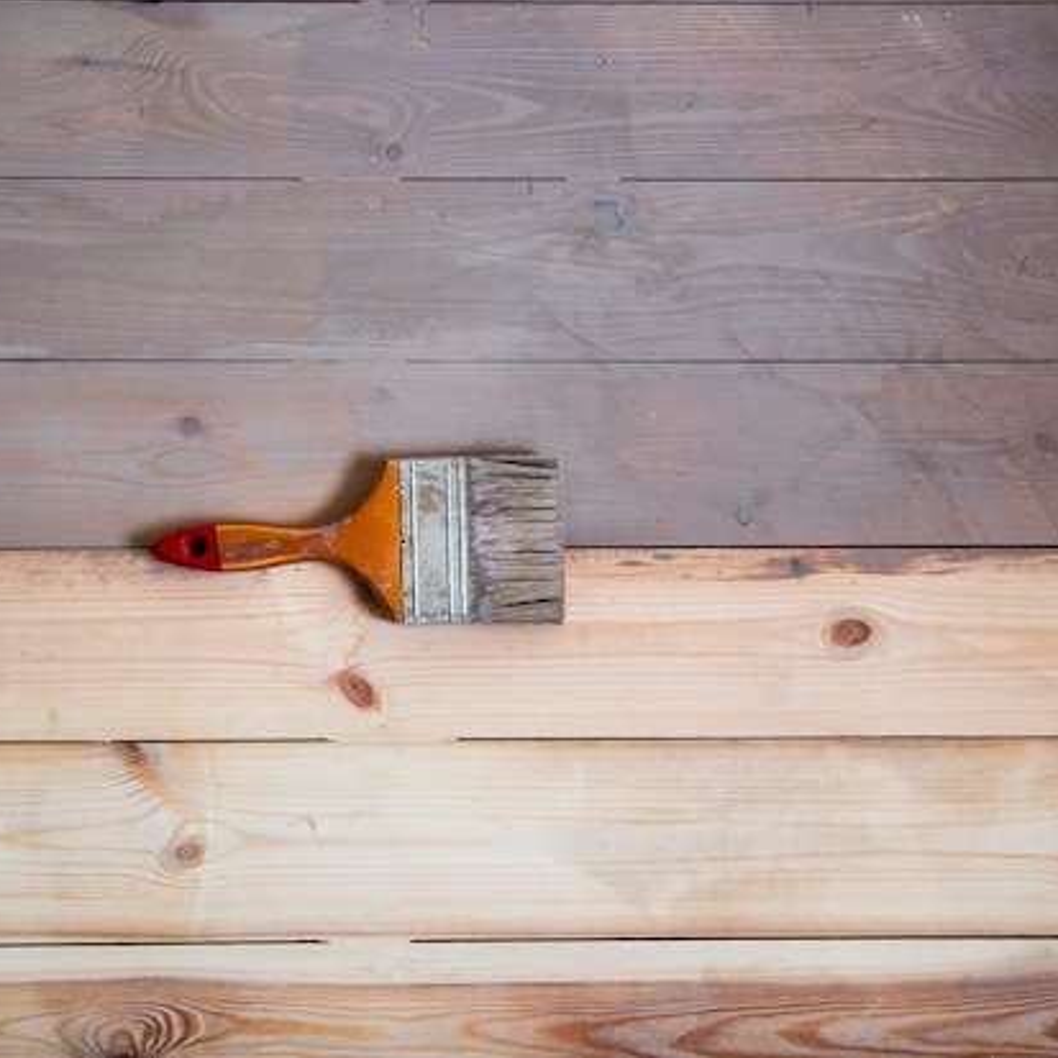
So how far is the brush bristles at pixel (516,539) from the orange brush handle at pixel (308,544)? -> Just about 0.123 m.
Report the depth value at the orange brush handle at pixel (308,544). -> About 1.001 m.
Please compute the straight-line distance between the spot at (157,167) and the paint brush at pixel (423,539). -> Approximately 0.289 m.
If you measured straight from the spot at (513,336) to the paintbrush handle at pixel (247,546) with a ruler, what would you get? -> They're about 0.208 m apart.
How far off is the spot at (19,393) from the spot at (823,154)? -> roughly 0.519 m
